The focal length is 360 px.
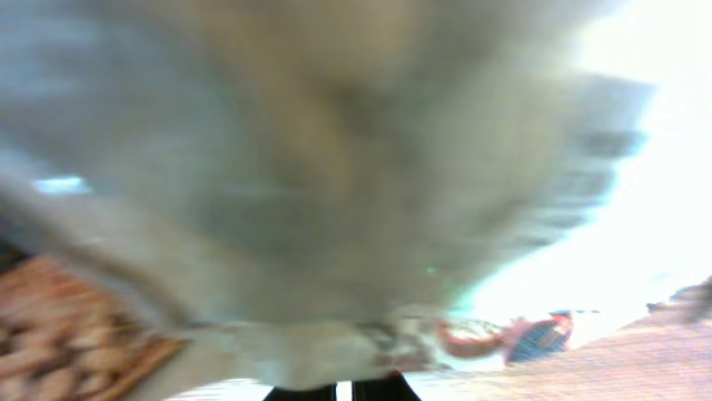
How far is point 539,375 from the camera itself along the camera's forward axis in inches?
4.88

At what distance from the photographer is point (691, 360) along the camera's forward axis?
0.124 m

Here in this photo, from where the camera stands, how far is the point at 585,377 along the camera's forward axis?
126 mm
